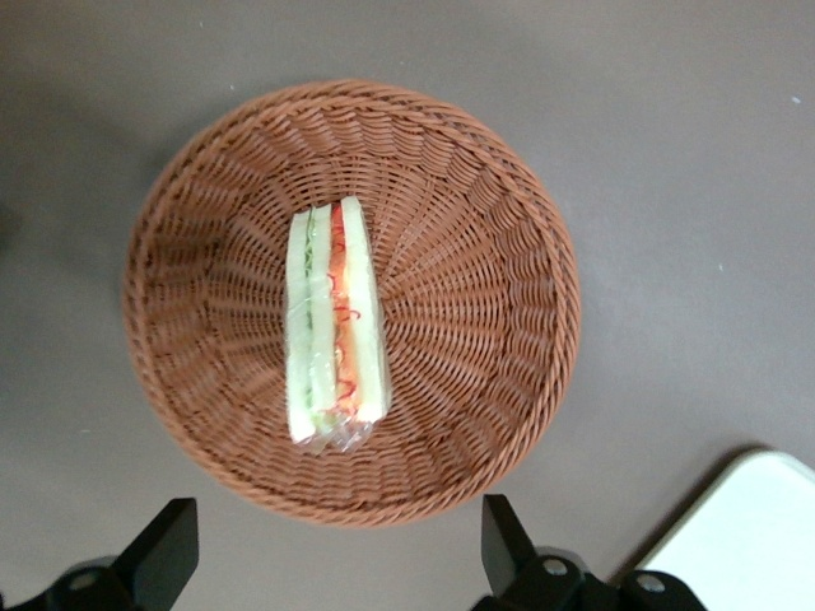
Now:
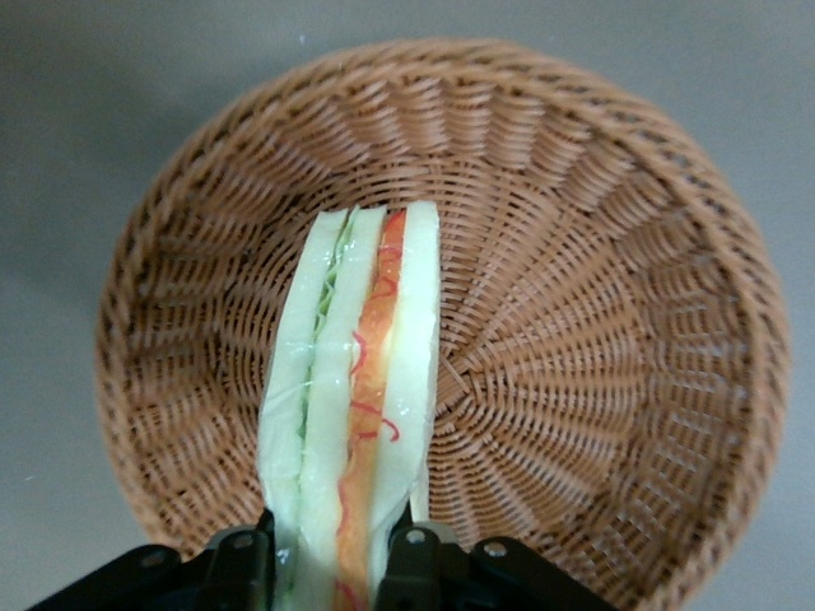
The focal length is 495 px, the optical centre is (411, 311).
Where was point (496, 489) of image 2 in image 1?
[417, 382]
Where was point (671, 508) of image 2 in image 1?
[529, 371]
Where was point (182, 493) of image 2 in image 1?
[197, 413]
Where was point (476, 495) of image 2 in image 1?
[405, 389]
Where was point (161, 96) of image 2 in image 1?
[140, 139]
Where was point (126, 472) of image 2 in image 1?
[157, 399]
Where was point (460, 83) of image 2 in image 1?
[333, 108]
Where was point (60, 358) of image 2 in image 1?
[95, 337]
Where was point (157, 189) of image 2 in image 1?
[150, 203]
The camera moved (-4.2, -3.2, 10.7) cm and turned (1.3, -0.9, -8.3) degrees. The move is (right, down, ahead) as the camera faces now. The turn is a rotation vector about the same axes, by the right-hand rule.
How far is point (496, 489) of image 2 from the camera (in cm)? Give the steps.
Match in image 1: (417, 382)
Lens distortion: small
Corrected for the turn = (417, 382) rotated by (-1.3, 0.9, 8.3) degrees = (414, 394)
Disparity in y = 394 - 489 = -95 px
Pixels from centre = 394 - 311 = 83 px
Depth = (focal length * move down - pixels from centre * move ahead) / disparity = (495 * (-3.2) - 83 * 10.7) / (-95) = (-1584 - 888.1) / (-95) = -2472.1 / (-95) = 26.0 cm
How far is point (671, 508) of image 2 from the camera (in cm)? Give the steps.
Match in image 1: (529, 371)
Lens distortion: small
Corrected for the turn = (529, 371) rotated by (-1.3, 0.9, 8.3) degrees = (527, 400)
Disparity in x = 527 - 671 = -144 px
Pixels from centre = 527 - 411 = 116 px
Depth = (focal length * move right - pixels from centre * move ahead) / disparity = (495 * (-4.2) - 116 * 10.7) / (-144) = (-2079 - 1241.2) / (-144) = -3320.2 / (-144) = 23.1 cm
